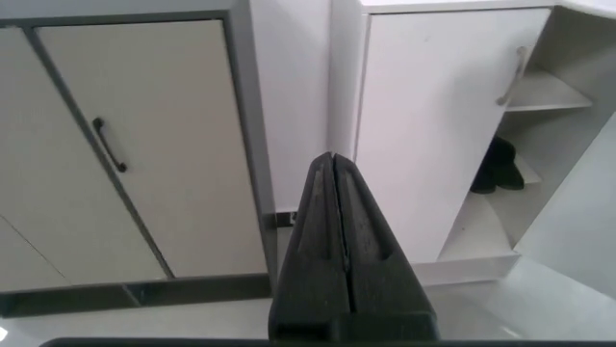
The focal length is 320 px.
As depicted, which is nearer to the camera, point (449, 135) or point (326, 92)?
point (449, 135)

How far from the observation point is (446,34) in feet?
1.48

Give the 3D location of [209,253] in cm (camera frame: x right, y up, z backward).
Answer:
(-23.5, -18.5, -76.7)

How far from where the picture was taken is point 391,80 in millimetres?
495

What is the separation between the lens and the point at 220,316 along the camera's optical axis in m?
0.90

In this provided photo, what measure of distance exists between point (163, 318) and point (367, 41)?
89.0cm

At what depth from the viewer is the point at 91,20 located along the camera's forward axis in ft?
1.33

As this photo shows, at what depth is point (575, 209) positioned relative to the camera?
0.72 metres

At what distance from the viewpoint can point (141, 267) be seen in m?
0.78

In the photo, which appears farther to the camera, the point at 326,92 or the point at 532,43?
the point at 326,92

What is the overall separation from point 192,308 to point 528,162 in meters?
1.01

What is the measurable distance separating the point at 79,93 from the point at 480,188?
2.673 feet

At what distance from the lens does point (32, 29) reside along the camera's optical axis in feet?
1.34

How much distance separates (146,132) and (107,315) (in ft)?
2.21

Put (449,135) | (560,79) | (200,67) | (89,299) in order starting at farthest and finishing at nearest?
(89,299), (560,79), (449,135), (200,67)

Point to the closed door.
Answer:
(433,125)

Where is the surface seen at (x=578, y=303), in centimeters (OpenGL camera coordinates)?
(81.1, -37.4, -93.4)

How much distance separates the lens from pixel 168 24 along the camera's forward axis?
1.360 feet
